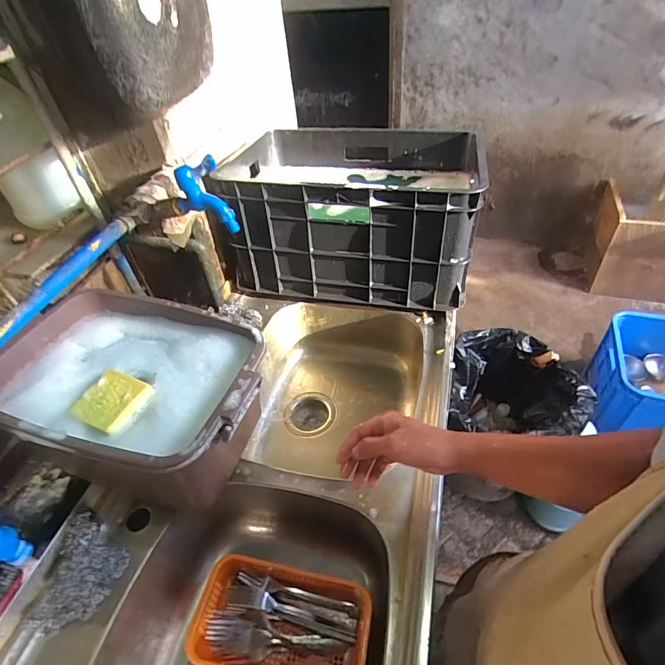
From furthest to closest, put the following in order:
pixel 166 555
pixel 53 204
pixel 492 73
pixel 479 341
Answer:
pixel 492 73, pixel 479 341, pixel 53 204, pixel 166 555

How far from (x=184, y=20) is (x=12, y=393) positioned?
23.09 inches

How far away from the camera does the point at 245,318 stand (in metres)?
0.889

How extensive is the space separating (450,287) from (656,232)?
4.327 feet

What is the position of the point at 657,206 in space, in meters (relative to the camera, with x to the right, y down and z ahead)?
(1.375, -0.530, 1.744)

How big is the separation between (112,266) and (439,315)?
677 millimetres

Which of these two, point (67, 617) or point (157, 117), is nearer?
point (67, 617)

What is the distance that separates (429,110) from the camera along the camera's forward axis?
1954mm

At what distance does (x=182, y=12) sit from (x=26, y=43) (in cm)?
23.7

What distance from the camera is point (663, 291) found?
1706 mm

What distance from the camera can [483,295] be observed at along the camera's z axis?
1.871 meters

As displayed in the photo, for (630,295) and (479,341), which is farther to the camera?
(630,295)

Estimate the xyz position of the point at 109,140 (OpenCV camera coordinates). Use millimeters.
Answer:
(-377, -324, 723)

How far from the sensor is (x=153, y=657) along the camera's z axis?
1.938 feet

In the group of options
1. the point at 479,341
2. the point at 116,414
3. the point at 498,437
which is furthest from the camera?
the point at 479,341

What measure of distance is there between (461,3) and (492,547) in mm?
1987

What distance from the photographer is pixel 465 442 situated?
0.477m

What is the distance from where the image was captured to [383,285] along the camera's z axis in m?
0.845

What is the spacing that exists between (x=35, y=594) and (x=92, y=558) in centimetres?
7.4

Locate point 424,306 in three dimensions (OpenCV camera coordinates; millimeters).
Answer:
(188, -53, 849)

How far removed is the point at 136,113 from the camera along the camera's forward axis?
1.997ft

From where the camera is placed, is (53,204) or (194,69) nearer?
(194,69)

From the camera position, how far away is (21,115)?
0.730 metres
